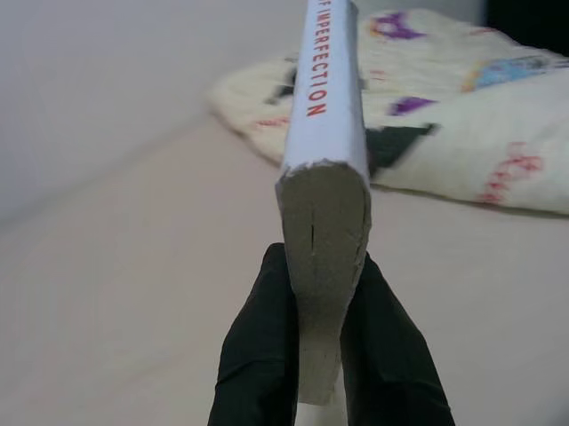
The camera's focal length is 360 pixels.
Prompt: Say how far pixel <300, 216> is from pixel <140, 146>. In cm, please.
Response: Roughly 91.4 centimetres.

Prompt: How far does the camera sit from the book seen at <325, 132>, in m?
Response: Roughly 0.067 metres.

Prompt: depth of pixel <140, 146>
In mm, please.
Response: Roughly 891 millimetres.

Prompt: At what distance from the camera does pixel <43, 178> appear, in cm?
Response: Roughly 82.7 centimetres.

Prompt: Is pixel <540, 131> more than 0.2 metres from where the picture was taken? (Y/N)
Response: Y.

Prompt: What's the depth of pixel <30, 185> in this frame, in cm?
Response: Roughly 82.2 centimetres.

